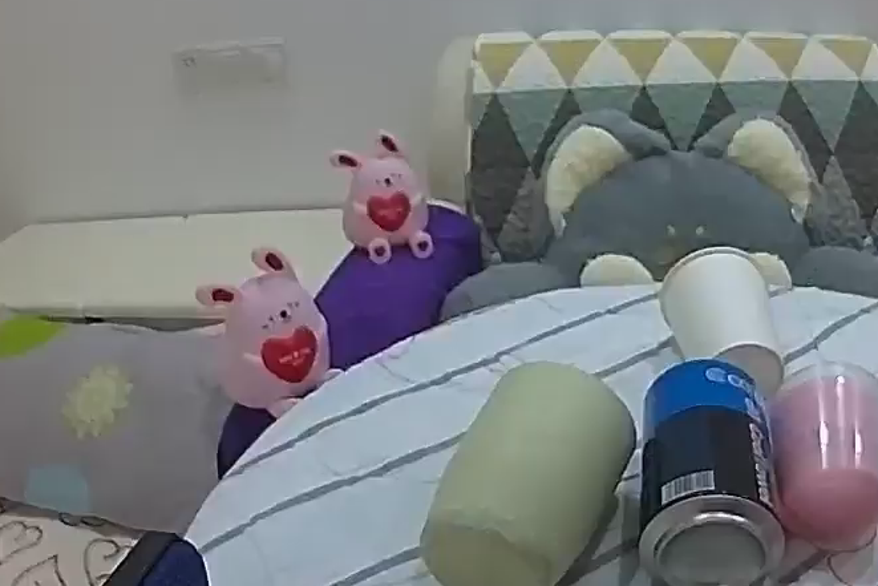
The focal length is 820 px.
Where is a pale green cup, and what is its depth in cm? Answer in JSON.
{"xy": [533, 505], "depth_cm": 33.0}
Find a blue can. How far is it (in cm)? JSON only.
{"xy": [712, 492], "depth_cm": 32.3}
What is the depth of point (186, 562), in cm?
10.2
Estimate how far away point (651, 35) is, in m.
1.208
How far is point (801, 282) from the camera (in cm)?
97.6
